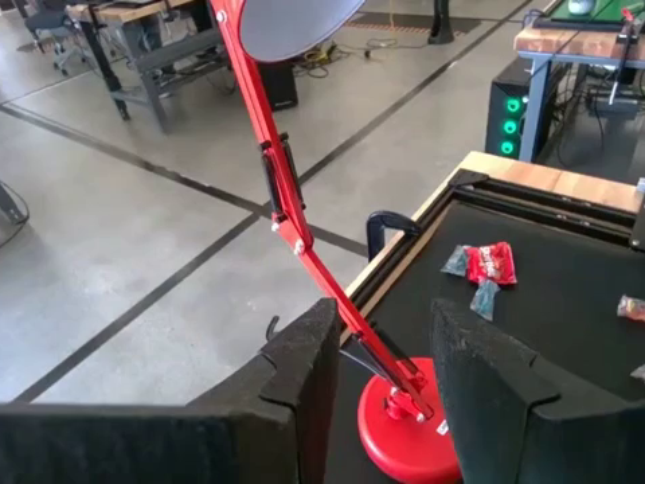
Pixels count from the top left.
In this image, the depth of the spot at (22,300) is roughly 2.173m.
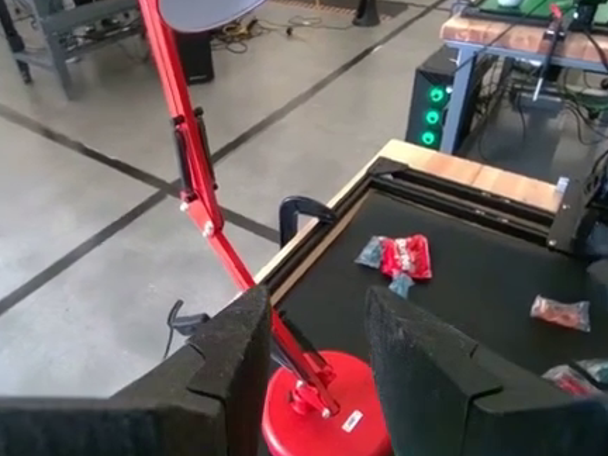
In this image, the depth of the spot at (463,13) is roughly 1.672m.
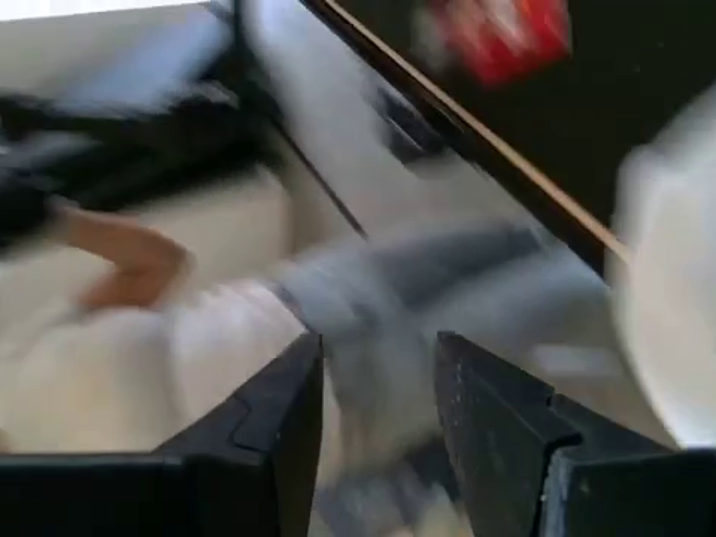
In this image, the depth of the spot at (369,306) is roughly 0.711m.
